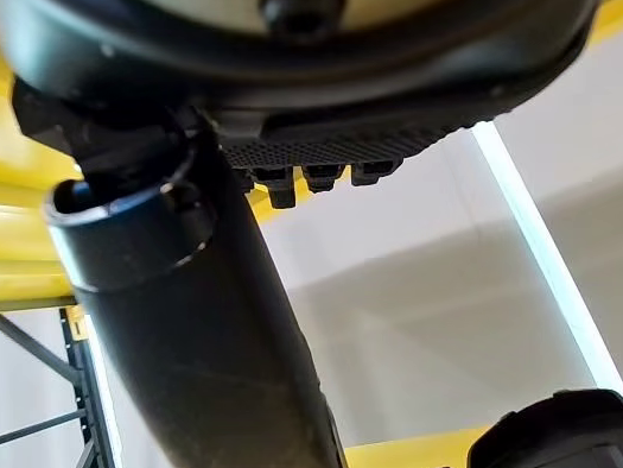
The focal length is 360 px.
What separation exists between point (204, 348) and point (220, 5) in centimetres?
5.3

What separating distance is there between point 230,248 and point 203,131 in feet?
0.067

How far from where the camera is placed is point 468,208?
2.172 ft

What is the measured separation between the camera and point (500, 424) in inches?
7.06

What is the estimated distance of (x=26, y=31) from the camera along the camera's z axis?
4.8 centimetres

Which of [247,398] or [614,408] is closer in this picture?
[247,398]

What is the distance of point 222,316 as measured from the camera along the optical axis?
0.205 ft

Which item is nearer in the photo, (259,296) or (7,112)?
(259,296)

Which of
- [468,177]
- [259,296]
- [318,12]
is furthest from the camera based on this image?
[468,177]

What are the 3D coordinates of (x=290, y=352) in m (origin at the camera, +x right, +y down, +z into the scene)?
(-0.004, 0.024, 0.073)

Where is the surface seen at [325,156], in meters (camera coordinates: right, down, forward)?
(0.003, -0.017, 0.081)

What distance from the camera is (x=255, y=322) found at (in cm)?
6.6

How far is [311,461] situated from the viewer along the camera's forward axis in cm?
7.8

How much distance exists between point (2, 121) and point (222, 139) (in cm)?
18.5

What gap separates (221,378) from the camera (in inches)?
2.55

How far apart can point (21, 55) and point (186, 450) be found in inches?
2.93

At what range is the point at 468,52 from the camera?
5.3 cm

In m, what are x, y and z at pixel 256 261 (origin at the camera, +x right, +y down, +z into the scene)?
(-0.010, 0.005, 0.067)

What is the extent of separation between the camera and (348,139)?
0.233 ft

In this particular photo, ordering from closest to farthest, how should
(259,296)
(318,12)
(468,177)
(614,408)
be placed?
(318,12) < (259,296) < (614,408) < (468,177)

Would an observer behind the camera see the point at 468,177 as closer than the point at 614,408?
No

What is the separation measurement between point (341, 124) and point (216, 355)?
0.047 m

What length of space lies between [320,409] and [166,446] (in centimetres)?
3.4
